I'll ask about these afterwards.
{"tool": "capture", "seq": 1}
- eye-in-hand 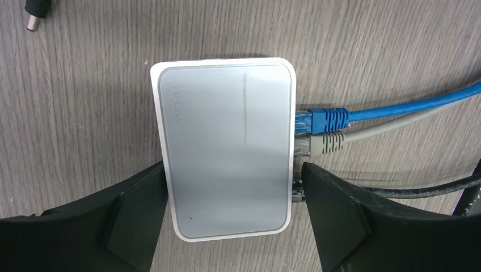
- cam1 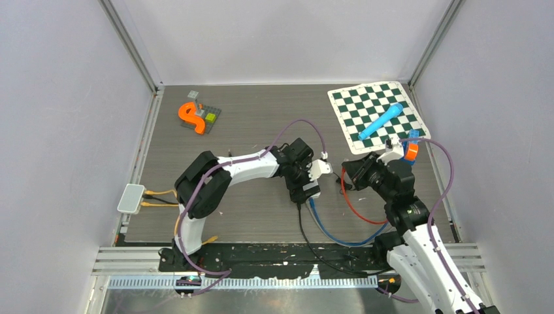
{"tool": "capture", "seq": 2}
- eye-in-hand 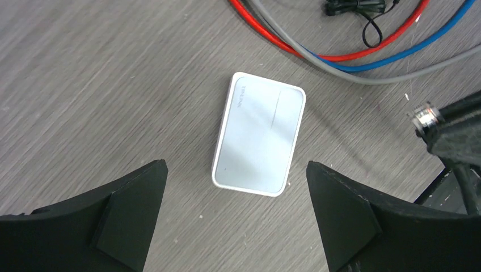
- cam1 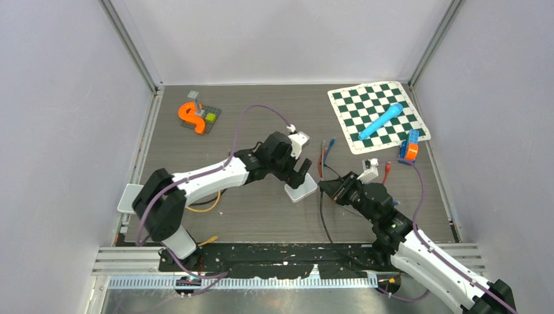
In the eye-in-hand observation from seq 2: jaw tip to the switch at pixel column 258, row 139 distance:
7 cm
